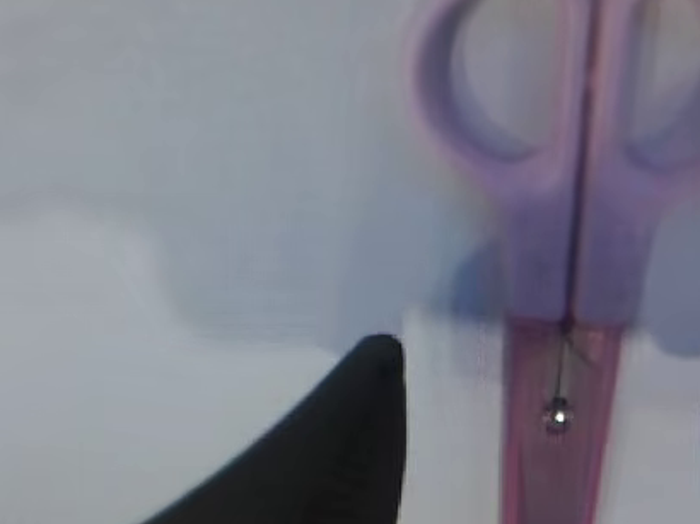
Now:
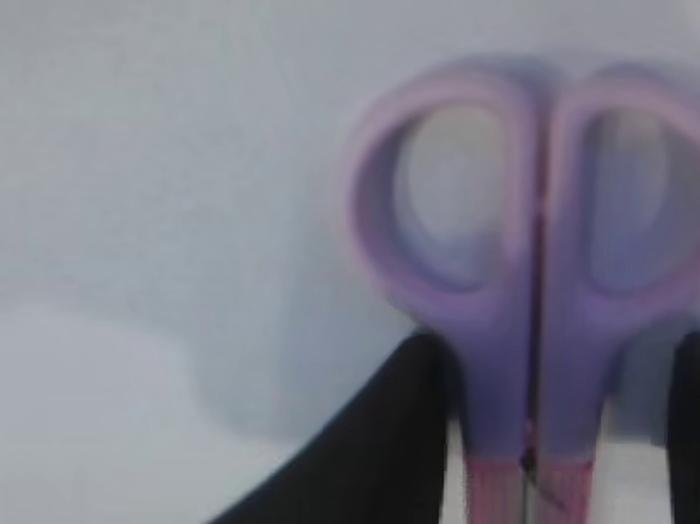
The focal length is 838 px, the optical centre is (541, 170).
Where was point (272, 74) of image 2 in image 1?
out of view
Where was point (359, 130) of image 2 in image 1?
[422, 5]
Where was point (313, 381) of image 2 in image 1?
[367, 248]
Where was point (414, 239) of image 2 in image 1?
[468, 113]
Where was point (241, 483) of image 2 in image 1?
[295, 345]
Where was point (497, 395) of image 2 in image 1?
[541, 258]
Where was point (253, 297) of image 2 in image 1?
[315, 166]
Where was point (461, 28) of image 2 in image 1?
out of view
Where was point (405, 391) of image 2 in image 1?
on the gripper
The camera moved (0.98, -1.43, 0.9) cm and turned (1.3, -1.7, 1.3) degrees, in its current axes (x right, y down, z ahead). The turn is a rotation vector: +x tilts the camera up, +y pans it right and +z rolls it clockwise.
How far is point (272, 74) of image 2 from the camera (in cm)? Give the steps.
Same point in image 1: out of view, so can't triangulate
Depth ≈ 10.5 cm
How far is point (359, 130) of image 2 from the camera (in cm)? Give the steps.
Same point in image 1: (422, 5)
Lens distortion: small
With the camera's turn undone = (422, 5) rotated by (-1.3, 1.7, -1.3) degrees = (444, 28)
Disparity in y = 28 - 130 = -102 px
Pixels from centre = 28 - 170 = -142 px
Depth = (focal length * move down - pixels from centre * move ahead) / disparity = (838 * (-1.43) - (-142) * 0.9) / (-102) = (-1198.34 - (-127.8)) / (-102) = -1070.54 / (-102) = 10.5 cm
